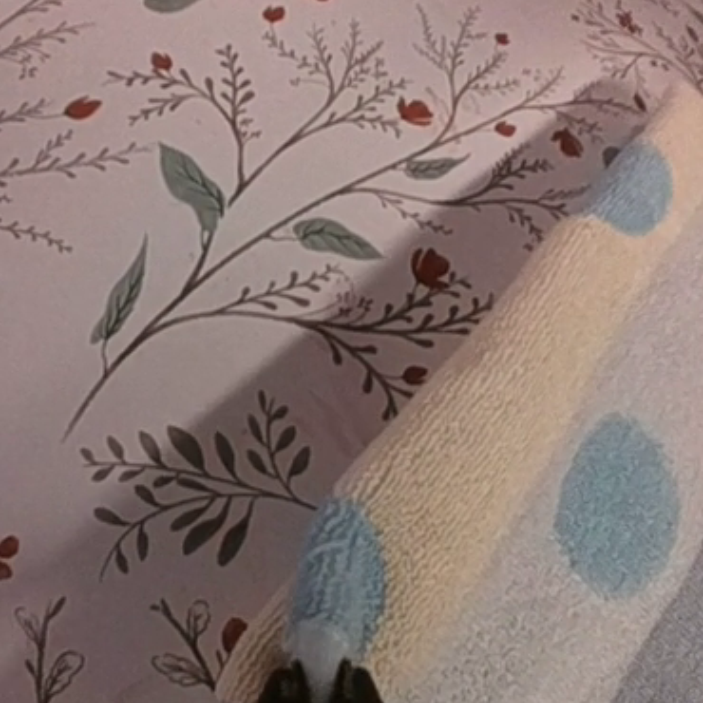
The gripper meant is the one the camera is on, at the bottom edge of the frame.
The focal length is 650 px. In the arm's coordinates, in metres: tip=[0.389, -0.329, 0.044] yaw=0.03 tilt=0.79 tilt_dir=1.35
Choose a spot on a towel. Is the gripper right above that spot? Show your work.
Towel: at (540, 557)
Spot straight below the gripper: (274, 657)
Error right in the image ≈ 0.058 m
Error up in the image ≈ 0.021 m
Image right, in the arm's axes = (cos(yaw), sin(yaw)) = (cos(0.03), sin(0.03)) = (1.000, 0.030)
Image up, in the arm's axes = (-sin(yaw), cos(yaw)) = (-0.030, 1.000)
Move = error right × image right + error up × image up = 0.058 × (1.000, 0.030) + 0.021 × (-0.030, 1.000) = (0.057, 0.023) m
Goal = tip + move = (0.389, -0.329) + (0.057, 0.023) = (0.446, -0.306) m
Length of the move = √(0.057² + 0.023²) = 0.061 m
Lined up (within 0.02 m)? 0.061 ≥ 0.02, so no
